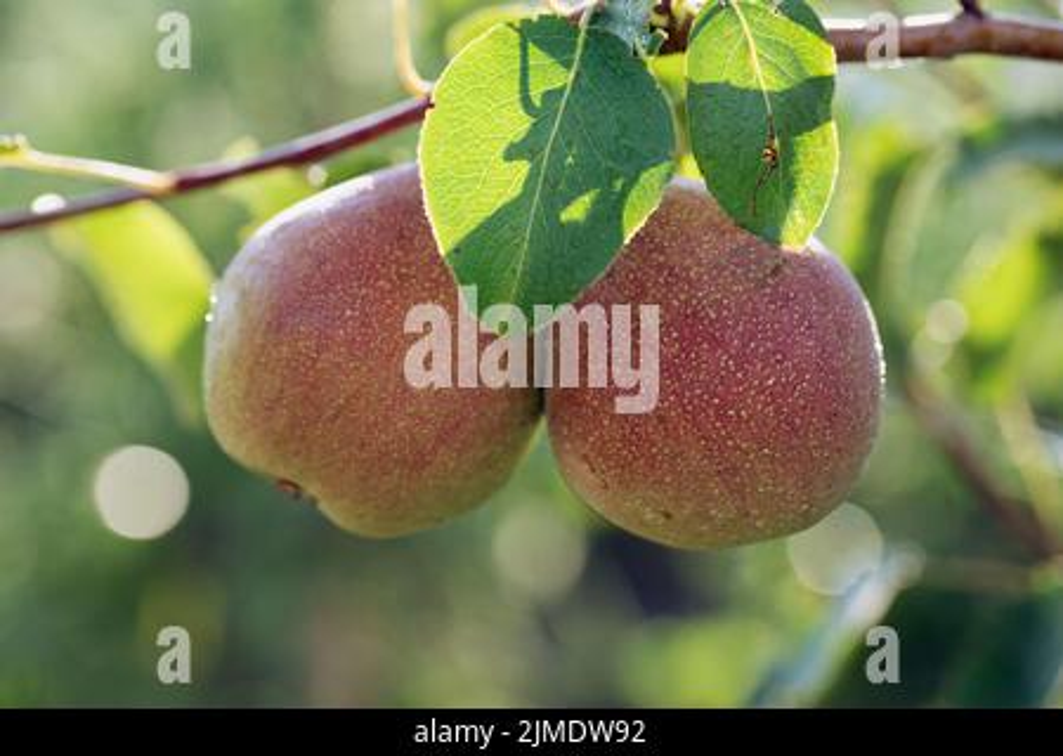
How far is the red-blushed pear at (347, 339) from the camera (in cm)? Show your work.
Opposite edges: (275, 216), (443, 521)
Real size ≈ 6.7 cm
Size in the image = √((443 - 275)² + (521 - 216)²) = 348 px
Focal length ≈ 2690 px
Depth = focal length × real size / size in the image = 2690 × 6.7 / 348 = 51.8 cm
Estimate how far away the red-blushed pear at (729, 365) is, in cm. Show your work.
Opposite edges: (816, 243), (673, 547)
Real size ≈ 6.3 cm
Size in the image = √((816 - 673)² + (547 - 243)²) = 336 px
Depth = focal length × real size / size in the image = 2690 × 6.3 / 336 = 50.4 cm
